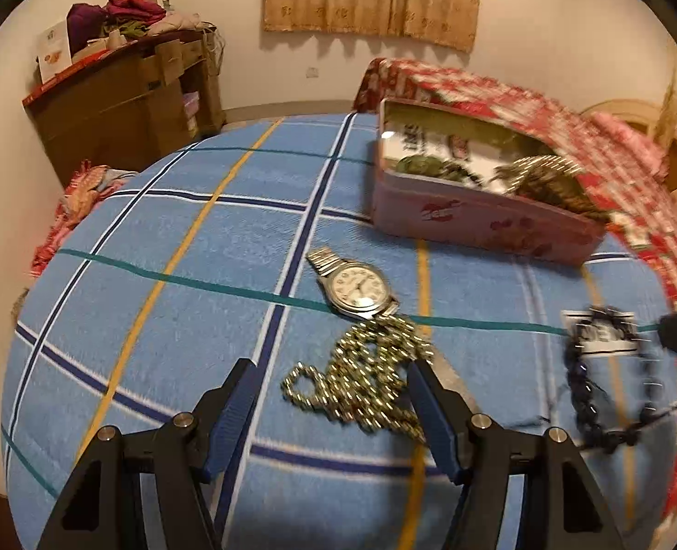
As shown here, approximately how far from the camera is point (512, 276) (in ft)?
0.554

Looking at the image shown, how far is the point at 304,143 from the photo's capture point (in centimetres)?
25.9

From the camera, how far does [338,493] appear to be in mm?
91

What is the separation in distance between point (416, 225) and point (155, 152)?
3.459 ft

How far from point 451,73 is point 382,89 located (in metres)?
0.290

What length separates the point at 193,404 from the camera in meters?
0.109

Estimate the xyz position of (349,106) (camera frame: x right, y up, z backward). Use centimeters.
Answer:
(9.0, 127.2, -186.6)

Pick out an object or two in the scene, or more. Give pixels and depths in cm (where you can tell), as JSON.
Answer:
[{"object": "gold bead chain", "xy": [364, 378]}, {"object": "pink tin", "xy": [479, 219], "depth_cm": 16.5}, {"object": "blue checked cloth", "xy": [152, 322], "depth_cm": 13.2}, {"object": "wristwatch", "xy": [357, 288], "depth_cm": 15.3}]

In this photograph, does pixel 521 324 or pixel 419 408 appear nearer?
pixel 419 408

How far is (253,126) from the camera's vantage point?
0.284 meters

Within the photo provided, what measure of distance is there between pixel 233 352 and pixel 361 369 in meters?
0.062

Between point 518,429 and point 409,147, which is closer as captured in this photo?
point 518,429

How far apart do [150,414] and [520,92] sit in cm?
160.9

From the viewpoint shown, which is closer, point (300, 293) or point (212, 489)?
point (212, 489)

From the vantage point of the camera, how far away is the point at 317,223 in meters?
0.190

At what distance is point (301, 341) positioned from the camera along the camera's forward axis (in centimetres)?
13.6

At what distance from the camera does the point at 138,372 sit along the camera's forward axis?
0.113 meters

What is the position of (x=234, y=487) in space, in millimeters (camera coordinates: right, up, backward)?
(-43, -88, -87)
